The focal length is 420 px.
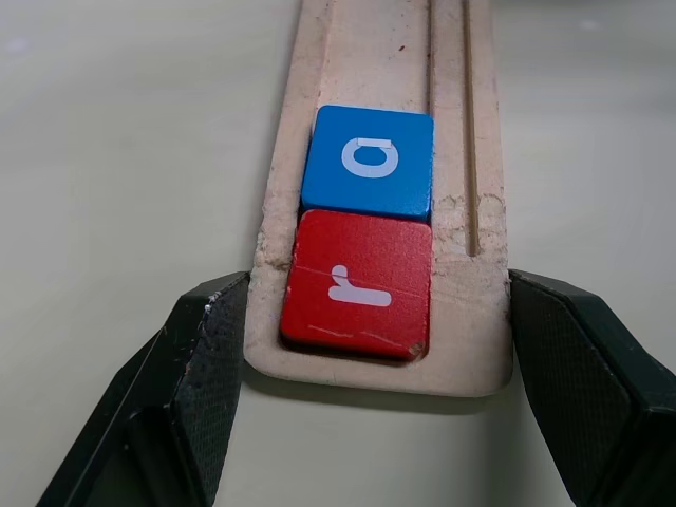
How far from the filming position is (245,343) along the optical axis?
0.09m

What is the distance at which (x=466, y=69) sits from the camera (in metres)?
0.13

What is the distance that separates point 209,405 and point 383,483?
0.04 meters

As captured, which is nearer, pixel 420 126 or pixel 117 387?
pixel 117 387

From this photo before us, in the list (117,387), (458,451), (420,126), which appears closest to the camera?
(117,387)

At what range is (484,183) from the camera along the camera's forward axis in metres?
0.11

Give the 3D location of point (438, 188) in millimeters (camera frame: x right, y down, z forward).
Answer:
(26, -17, 112)

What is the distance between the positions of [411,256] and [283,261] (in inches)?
1.19

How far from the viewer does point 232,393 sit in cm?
8.2

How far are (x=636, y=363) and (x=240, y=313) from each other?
0.07 metres

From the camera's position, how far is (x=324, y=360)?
3.59 inches

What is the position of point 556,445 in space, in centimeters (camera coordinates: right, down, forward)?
(4.0, 3.6, 7.6)

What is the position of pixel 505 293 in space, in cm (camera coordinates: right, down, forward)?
(3.8, 1.0, 9.8)

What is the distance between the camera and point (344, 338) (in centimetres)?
9.0

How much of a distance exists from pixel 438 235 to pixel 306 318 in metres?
0.04

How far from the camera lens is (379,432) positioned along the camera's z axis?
9.2 cm

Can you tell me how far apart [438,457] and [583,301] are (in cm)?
4.5

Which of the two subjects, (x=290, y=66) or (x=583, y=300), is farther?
(x=290, y=66)

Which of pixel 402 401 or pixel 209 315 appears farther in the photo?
pixel 402 401

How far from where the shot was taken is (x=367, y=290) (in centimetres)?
9.4

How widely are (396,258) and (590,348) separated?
44 mm

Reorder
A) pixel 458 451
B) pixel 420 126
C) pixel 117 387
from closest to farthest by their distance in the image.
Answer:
pixel 117 387 < pixel 458 451 < pixel 420 126

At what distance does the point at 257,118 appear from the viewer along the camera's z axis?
0.14m
